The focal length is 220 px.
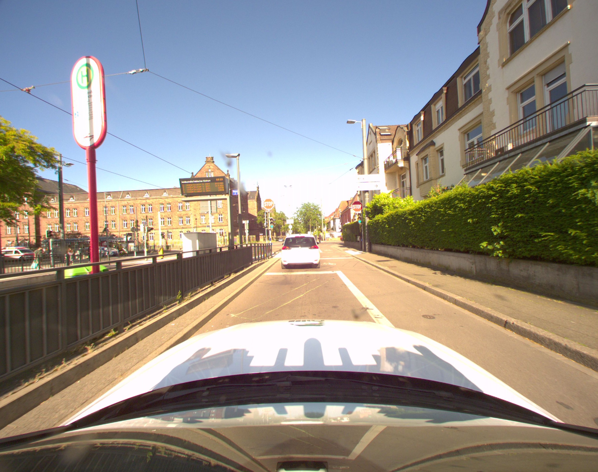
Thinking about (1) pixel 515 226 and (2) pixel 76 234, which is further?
(2) pixel 76 234

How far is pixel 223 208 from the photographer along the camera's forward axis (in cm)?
5794

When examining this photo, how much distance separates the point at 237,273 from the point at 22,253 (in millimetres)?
51676

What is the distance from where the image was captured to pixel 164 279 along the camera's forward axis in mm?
3951

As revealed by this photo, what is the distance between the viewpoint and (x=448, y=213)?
7.12 m

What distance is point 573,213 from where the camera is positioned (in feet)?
12.6

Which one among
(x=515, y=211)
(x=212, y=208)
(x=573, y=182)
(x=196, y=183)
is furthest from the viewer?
(x=212, y=208)

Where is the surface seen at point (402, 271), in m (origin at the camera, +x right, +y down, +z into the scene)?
(3.64, 1.34, 8.23)

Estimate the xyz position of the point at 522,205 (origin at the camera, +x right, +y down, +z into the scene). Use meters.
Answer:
(4.64, -0.62, 4.73)

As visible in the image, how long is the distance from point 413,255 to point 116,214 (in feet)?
243

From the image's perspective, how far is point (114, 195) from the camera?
60.4 metres

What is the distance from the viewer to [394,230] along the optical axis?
38.1 ft

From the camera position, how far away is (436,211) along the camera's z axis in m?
7.89

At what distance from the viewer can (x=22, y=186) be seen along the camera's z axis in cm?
1820

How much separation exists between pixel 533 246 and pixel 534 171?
1.50 meters

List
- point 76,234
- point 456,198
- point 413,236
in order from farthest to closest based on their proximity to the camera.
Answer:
1. point 76,234
2. point 413,236
3. point 456,198

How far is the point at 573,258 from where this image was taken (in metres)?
3.91

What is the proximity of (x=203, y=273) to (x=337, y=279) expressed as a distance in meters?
4.29

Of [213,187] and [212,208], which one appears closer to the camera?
[213,187]

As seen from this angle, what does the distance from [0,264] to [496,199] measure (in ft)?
63.1

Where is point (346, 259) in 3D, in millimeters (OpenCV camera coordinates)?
(2688, 1508, 13846)

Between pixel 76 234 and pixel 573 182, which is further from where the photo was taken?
pixel 76 234

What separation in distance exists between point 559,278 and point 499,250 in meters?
1.10
